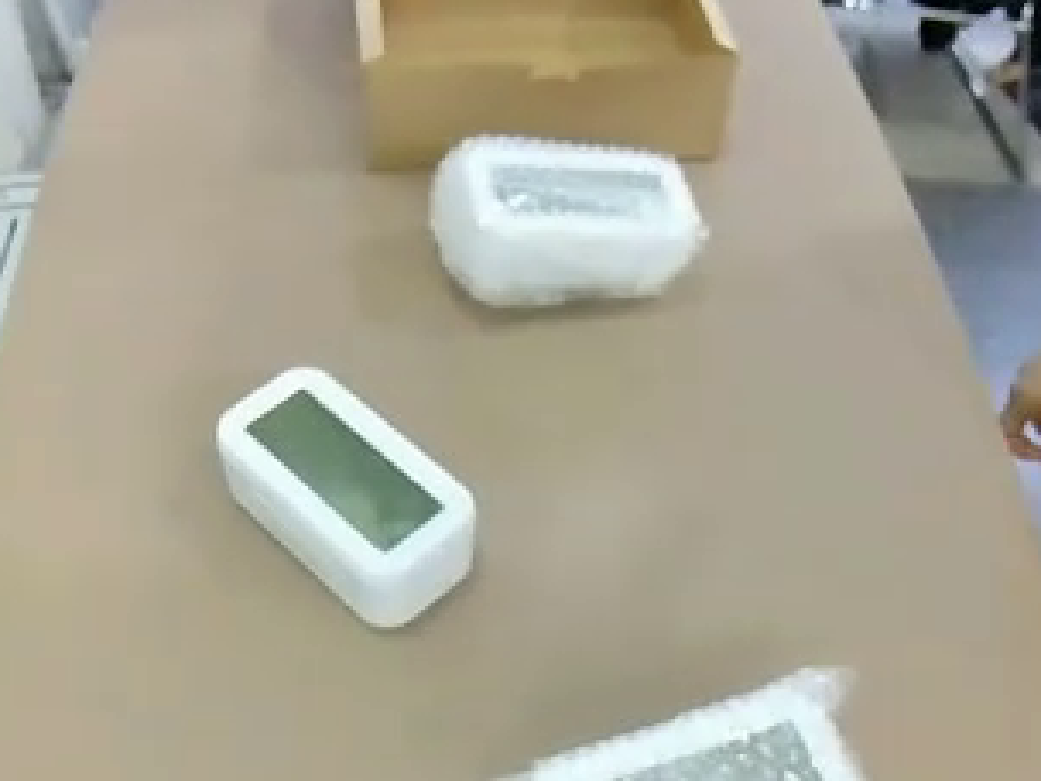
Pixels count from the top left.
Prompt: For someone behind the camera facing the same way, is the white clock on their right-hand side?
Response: no

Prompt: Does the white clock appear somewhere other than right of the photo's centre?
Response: yes

